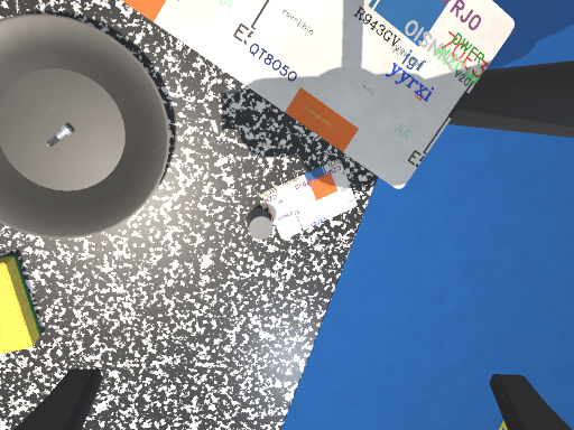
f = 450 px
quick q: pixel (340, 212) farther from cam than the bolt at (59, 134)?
Yes.
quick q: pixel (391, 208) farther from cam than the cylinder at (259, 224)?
Yes.
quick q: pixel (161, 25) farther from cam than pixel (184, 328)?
No.
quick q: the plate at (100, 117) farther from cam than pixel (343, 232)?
No.
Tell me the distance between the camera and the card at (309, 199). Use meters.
0.454 m.
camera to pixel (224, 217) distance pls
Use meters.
0.445 m.
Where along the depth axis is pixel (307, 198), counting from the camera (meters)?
0.454 m.
